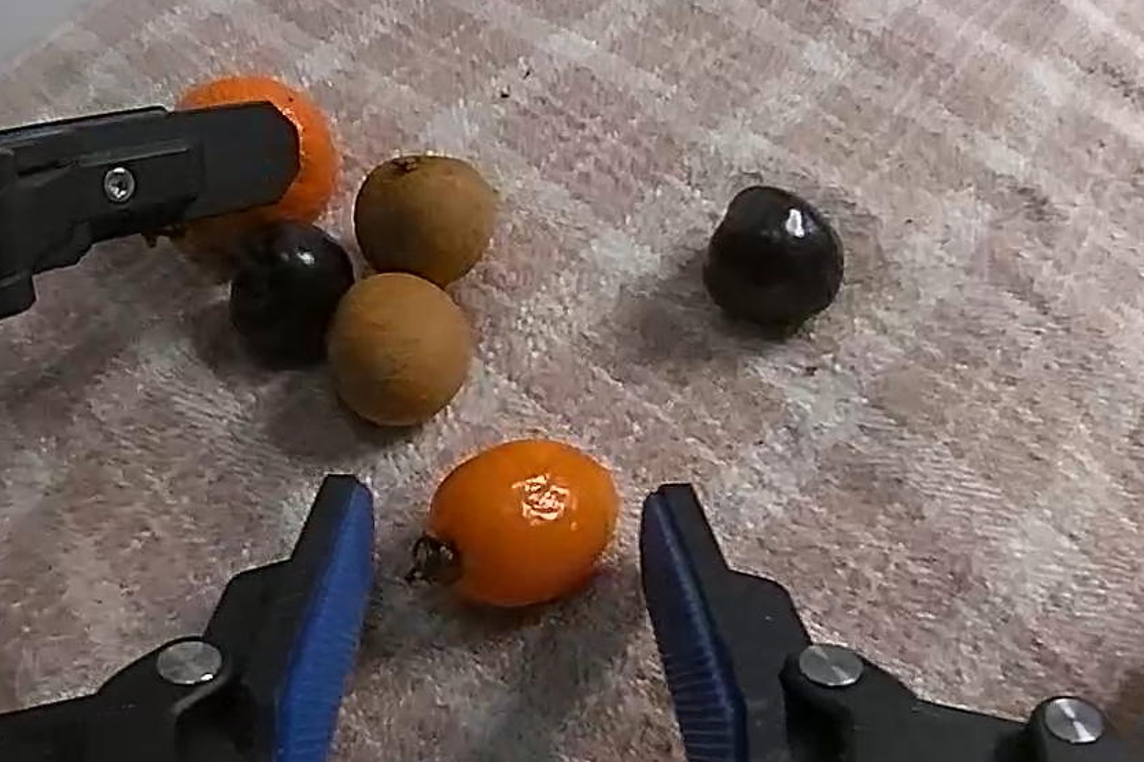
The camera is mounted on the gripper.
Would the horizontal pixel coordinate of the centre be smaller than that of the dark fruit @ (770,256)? Yes
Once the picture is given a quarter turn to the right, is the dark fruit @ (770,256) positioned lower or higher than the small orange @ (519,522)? Lower
